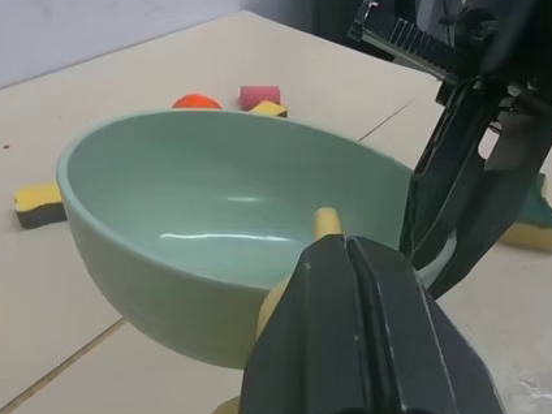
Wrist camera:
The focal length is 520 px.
| pixel <330, 317> camera distance | 0.064m |
| point-to-point distance pixel <512, 371>–pixel <359, 323> | 0.333m |
| front-most of pixel <391, 26>, pixel <359, 323> | pixel <359, 323> |
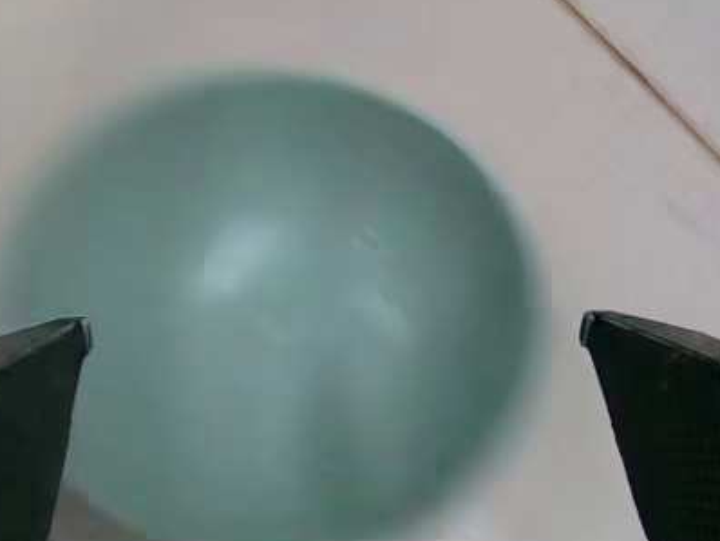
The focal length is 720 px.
| pixel <596, 62> camera distance | 0.306m |
| point-to-point distance pixel <596, 62>–pixel <217, 462> | 0.227m |
| front-most of pixel <621, 140>, pixel <265, 442> | pixel <265, 442> |
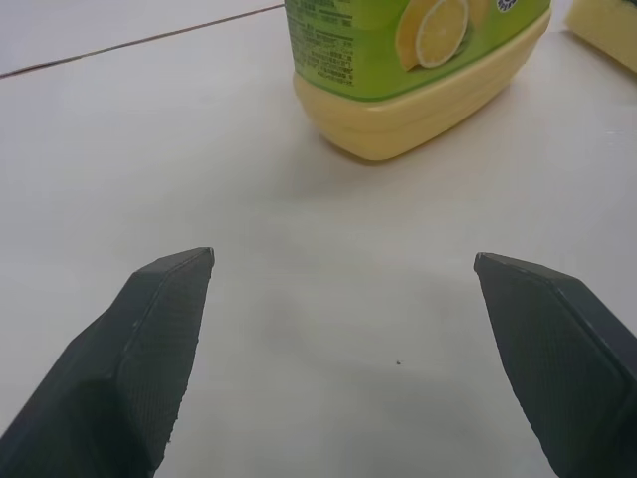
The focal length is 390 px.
| pixel <492, 60> camera distance | 0.178m |
| point-to-point distance pixel <189, 300>–pixel <552, 296> | 0.071m |
| front-most of pixel <552, 296>, pixel <401, 92> | pixel <552, 296> |
